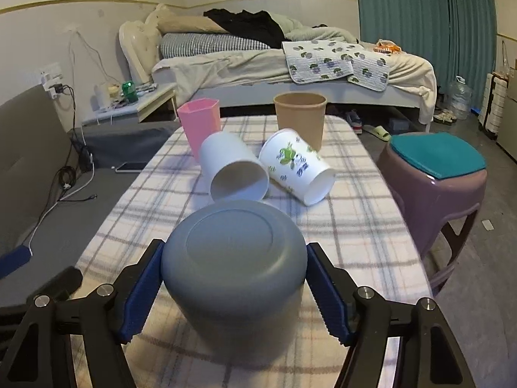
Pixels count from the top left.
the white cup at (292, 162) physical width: 2.3 inches
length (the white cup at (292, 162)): 3.9 inches
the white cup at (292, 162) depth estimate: 10.2 inches
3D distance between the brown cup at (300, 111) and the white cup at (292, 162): 4.2 inches
